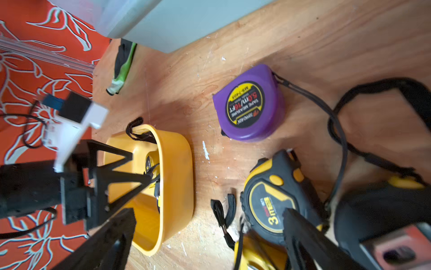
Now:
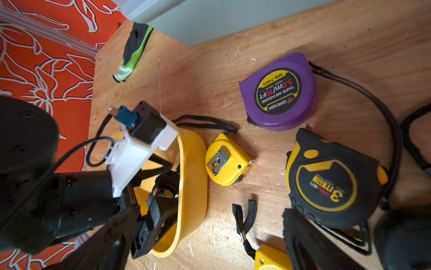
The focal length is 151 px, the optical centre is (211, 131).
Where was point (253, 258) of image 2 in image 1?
[233, 249]
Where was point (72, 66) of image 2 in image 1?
[71, 85]
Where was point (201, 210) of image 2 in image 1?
[187, 209]
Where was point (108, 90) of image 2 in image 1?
[105, 104]
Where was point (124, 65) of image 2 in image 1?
[115, 78]
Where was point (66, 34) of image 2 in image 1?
[63, 55]
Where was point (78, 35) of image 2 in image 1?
[74, 55]
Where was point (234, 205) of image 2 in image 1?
[212, 200]
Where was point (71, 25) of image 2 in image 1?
[67, 47]
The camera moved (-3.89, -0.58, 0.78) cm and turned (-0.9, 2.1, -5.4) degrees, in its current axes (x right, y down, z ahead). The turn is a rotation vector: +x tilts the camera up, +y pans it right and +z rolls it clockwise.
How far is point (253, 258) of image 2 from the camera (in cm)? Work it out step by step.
Match in image 1: (233, 249)
Lens distortion: small, but non-square pixels can throw off triangulation
Depth: about 16.9 cm
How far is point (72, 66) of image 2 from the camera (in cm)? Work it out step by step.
Match in image 1: (71, 85)
Lens distortion: small
Corrected for the turn = (71, 85) rotated by (0.9, -2.1, 5.4) degrees = (65, 67)
Shift in x = 65 - 72 = -7 px, too small to triangulate
Depth: about 68.3 cm
